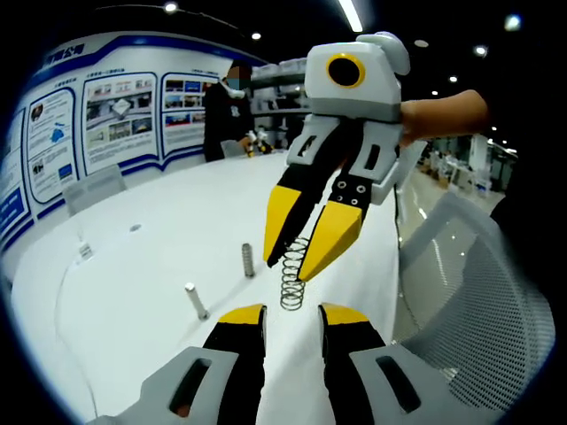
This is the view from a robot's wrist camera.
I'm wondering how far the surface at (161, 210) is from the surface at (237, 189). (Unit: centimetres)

It comes to 28.0 cm.

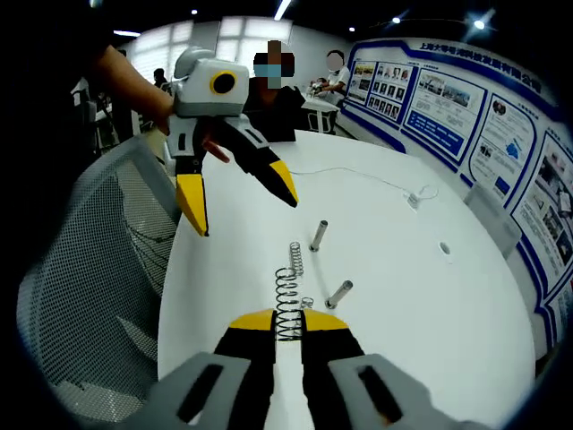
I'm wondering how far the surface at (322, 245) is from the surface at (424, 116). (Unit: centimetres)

It comes to 274.7 cm.

